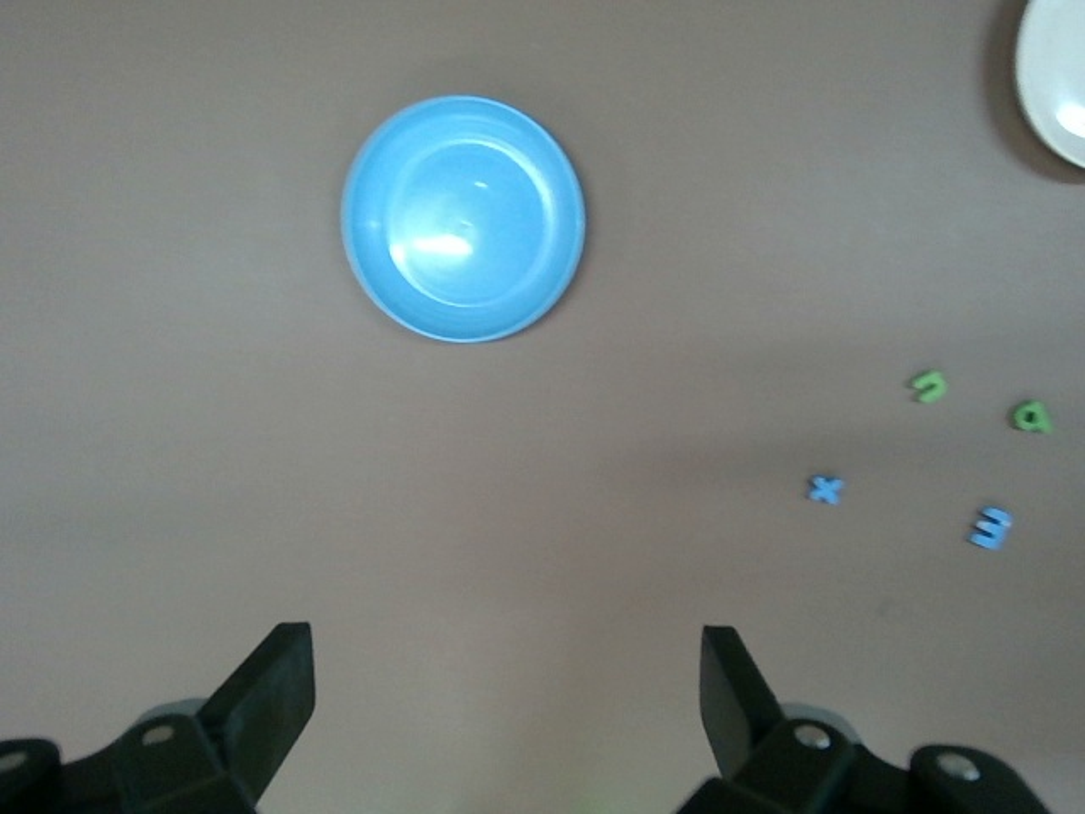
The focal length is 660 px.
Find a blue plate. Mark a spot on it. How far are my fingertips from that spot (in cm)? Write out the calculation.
Where the fingertips would meet: at (506, 662), depth ~ 16.4 cm
Blue plate: at (461, 195), depth ~ 56.1 cm
Forward = object depth - fingertip depth = 56.1 - 16.4 = 39.7 cm
Right of the fingertips ~ -6.3 cm
Down from the fingertips ~ -24.9 cm
Straight-line distance = sqrt(forward**2 + right**2 + down**2) = sqrt(39.7**2 + (-6.3)**2 + (-24.9)**2) = 47.3 cm
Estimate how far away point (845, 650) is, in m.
0.636
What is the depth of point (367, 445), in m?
0.603
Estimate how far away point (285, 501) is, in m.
0.613
